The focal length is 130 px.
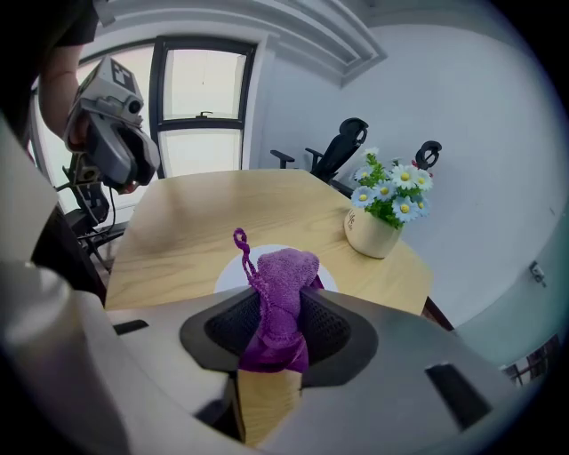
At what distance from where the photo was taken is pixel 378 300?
0.16 metres

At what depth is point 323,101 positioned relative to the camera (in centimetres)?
119.6

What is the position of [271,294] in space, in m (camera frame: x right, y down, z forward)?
(-0.007, 0.051, 0.088)

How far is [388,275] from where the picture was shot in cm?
20.4

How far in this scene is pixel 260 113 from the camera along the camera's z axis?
1025mm

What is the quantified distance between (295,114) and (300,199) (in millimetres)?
1385

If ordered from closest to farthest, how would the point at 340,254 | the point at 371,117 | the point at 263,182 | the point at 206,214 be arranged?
the point at 340,254, the point at 206,214, the point at 263,182, the point at 371,117

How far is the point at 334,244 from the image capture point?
24.6cm

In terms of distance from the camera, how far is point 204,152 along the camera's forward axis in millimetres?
1252

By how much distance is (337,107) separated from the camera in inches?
50.31

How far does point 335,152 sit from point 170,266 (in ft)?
3.53

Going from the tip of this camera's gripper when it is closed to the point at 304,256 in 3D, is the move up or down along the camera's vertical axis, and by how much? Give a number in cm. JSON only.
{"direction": "up", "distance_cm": 2.6}

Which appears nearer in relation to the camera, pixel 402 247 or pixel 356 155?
pixel 402 247

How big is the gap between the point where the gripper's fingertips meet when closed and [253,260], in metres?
0.08

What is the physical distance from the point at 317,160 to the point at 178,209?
1704 mm

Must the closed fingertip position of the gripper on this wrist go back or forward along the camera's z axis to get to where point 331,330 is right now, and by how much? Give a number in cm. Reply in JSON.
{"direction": "back", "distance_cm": 4.8}

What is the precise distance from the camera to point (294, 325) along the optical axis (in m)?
0.08

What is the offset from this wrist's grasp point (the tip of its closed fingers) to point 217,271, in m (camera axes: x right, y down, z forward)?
(-0.081, 0.013, 0.062)

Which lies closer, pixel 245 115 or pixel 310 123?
pixel 245 115

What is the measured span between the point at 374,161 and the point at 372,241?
147 millimetres

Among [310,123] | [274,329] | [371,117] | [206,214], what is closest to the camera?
[274,329]

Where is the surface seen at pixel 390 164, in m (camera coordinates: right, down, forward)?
(1.023, -0.549, 0.995)

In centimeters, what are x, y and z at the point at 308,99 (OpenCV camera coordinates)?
(29.8, -134.2, 113.9)

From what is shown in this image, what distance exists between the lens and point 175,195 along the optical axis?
289 mm

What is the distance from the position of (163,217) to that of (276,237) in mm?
238

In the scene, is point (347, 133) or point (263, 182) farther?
point (347, 133)

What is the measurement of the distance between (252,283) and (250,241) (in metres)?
0.13
